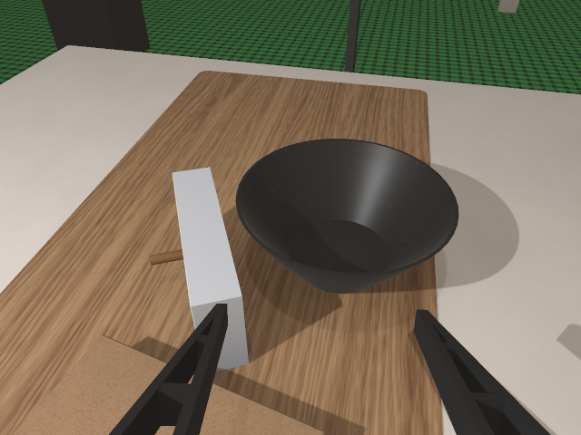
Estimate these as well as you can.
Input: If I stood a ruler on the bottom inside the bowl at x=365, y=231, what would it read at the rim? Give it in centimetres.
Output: roughly 4.6 cm
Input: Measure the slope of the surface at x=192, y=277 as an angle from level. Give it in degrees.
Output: roughly 0°
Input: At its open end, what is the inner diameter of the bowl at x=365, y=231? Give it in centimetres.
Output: roughly 12.2 cm
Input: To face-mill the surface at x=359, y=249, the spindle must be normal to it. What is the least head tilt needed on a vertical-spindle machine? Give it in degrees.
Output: roughly 0°
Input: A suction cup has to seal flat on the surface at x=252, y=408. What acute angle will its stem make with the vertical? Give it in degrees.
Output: roughly 0°
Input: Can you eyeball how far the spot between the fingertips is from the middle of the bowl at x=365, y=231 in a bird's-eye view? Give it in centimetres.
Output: roughly 11.6 cm
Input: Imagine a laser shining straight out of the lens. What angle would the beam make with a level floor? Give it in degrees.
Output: roughly 40°
